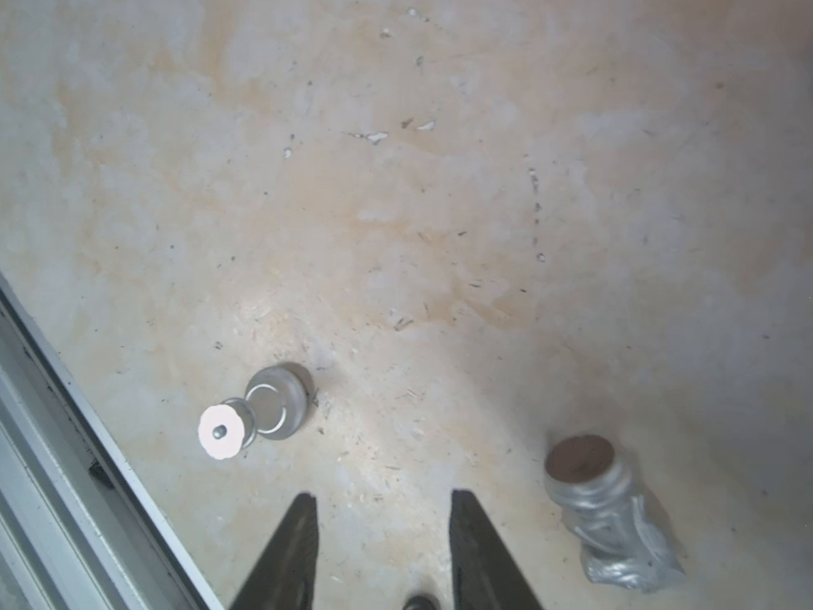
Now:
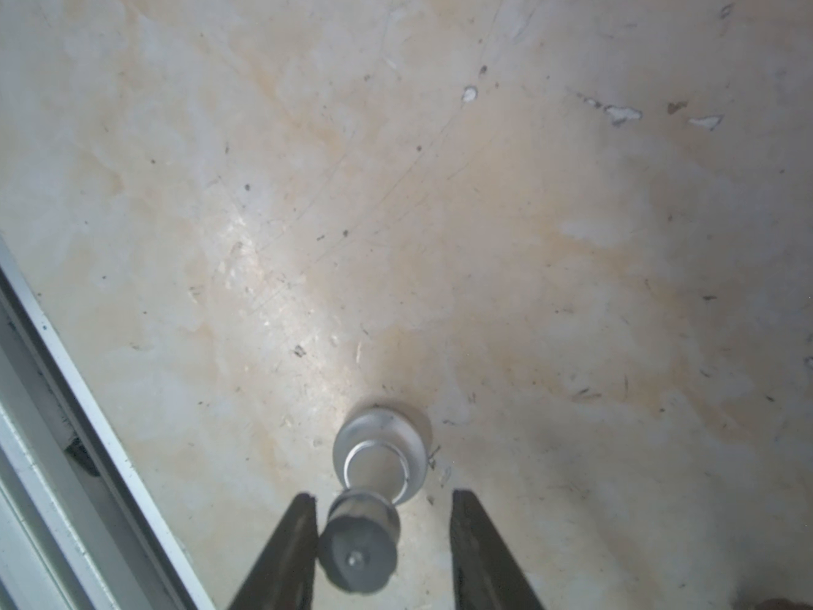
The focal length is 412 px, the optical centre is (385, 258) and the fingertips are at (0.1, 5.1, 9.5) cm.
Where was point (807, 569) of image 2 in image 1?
[592, 411]
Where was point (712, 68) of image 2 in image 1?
[421, 95]
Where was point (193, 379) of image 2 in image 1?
[156, 384]
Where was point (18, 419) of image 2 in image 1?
[52, 444]
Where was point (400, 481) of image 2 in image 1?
[281, 410]
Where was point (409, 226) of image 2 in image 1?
[269, 242]
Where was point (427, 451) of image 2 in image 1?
[307, 391]
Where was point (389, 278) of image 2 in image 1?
[264, 279]
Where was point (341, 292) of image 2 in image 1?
[237, 297]
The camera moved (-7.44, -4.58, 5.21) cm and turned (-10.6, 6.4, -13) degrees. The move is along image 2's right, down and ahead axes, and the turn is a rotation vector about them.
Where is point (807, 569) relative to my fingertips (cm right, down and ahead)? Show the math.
Match in image 1: (592, 411)
Lens distortion: small
Without the rotation = (592, 411) rotated by (10.6, -6.4, 13) degrees = (501, 358)
Disparity in x = 501 - 807 = -306 px
Pixels from centre = 501 - 385 = 116 px
Depth = (focal length · move right - pixels from centre · move ahead) / disparity = (412 · (-7.44) - 116 · 5.21) / (-306) = (-3065.28 - 604.36) / (-306) = -3669.64 / (-306) = 12.0 cm
Right of the camera ≈ 12.3 cm
Down from the camera ≈ 8.4 cm
Offset = (right, down, depth) - fingertips = (12.3, 8.4, 12.0) - (0.1, 5.1, 9.5) = (12.2, 3.3, 2.5) cm
Would closing now pinch that exact spot? no
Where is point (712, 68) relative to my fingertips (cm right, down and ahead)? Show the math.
Match in image 1: (421, 95)
Lens distortion: small
Without the rotation = (421, 95) rotated by (10.6, -6.4, 13) degrees = (424, 10)
Disparity in x = 424 - 712 = -288 px
Pixels from centre = 424 - 385 = 39 px
Depth = (focal length · move right - pixels from centre · move ahead) / disparity = (412 · (-7.44) - 39 · 5.21) / (-288) = (-3065.28 - 203.19) / (-288) = -3268.47 / (-288) = 11.3 cm
Right of the camera ≈ 9.0 cm
Down from the camera ≈ -4.9 cm
Offset = (right, down, depth) - fingertips = (9.0, -4.9, 11.3) - (0.1, 5.1, 9.5) = (8.9, -10.0, 1.8) cm
Would closing now pinch that exact spot? no
